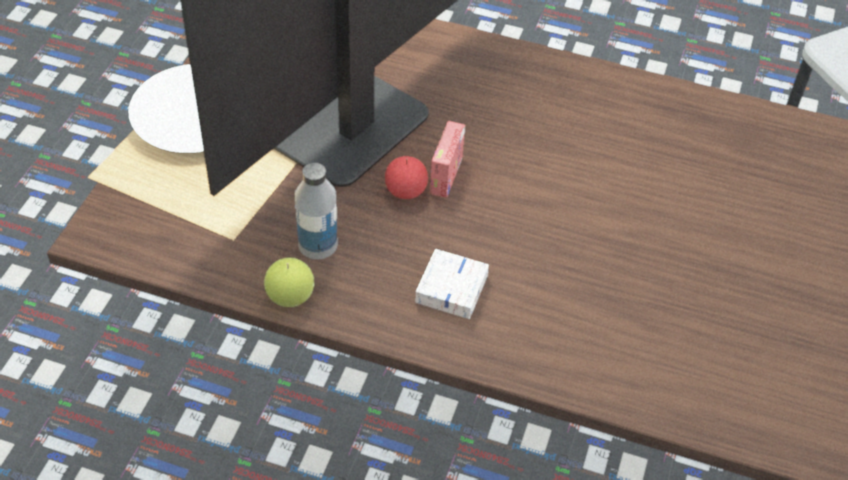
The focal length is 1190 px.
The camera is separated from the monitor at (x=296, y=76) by 5 feet.
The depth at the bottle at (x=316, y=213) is 5 feet.
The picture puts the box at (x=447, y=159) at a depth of 6 feet.
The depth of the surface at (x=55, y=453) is 8 feet.
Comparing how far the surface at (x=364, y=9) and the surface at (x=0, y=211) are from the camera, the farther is the surface at (x=0, y=211).
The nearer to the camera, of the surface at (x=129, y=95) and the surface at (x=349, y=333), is the surface at (x=349, y=333).
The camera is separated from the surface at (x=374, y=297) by 5 feet.
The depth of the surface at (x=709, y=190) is 6 feet.
